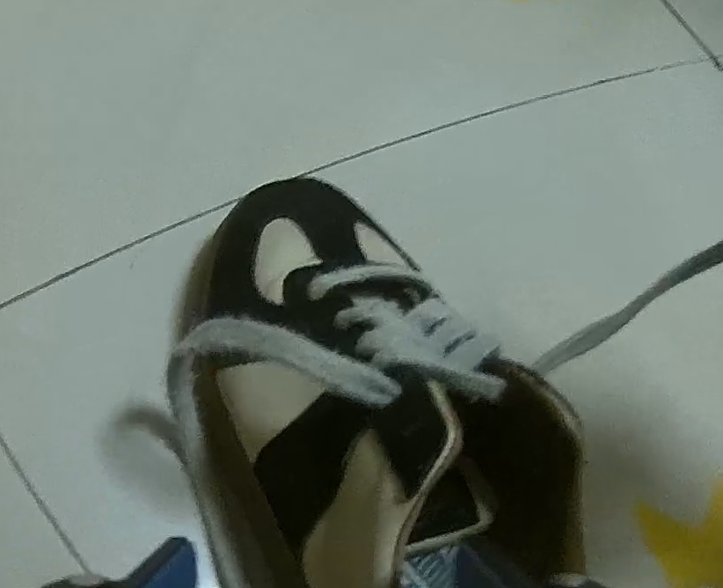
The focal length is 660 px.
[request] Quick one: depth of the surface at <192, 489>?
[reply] Around 23cm
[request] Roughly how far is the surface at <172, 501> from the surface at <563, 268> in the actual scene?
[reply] Around 28cm
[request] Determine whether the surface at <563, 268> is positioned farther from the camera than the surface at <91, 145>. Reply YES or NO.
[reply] YES
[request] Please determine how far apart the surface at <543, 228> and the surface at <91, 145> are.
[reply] Around 28cm
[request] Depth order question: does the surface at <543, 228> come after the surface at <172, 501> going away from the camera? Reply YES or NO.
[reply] YES
